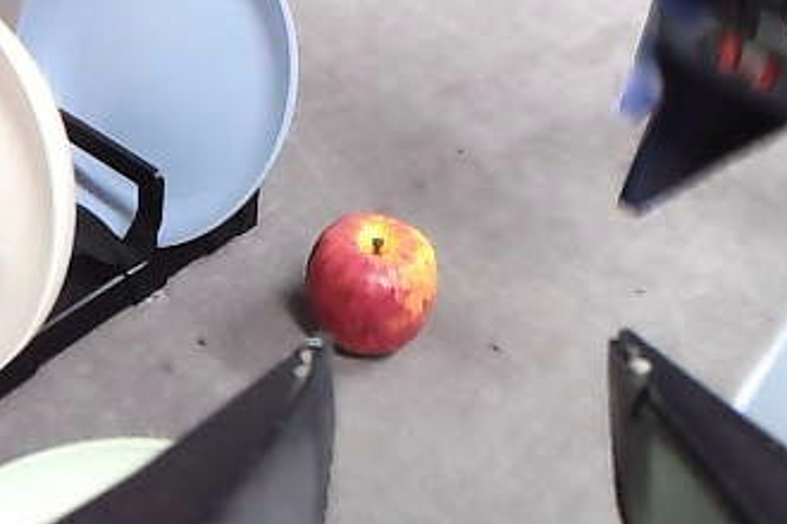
Prompt: If someone wants the gripper to back off from the apple, which way, left or right, should they move it in the camera's view?
[1] right
[2] left
Response: [1] right

Prompt: If a perception system reported the apple's side relative to the gripper in the camera view with left and right swapped by a bug, which side would it report, right or left?
[1] right
[2] left
Response: [1] right

Prompt: Sorting the image centre and the green plate at (29, 494) by x ascending, which comes first, the object or the centre?
[1] the centre
[2] the object
Response: [2] the object

